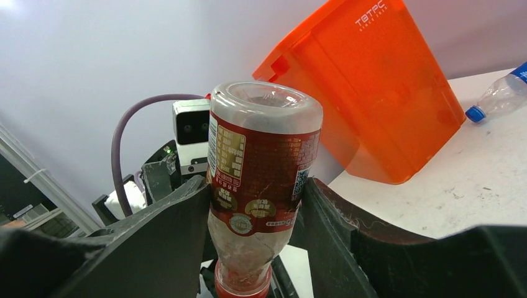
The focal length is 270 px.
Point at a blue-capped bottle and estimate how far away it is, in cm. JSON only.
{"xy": [498, 95], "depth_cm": 52.3}
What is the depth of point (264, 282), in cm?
17.7
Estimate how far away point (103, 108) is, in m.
0.698
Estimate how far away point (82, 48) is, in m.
0.672
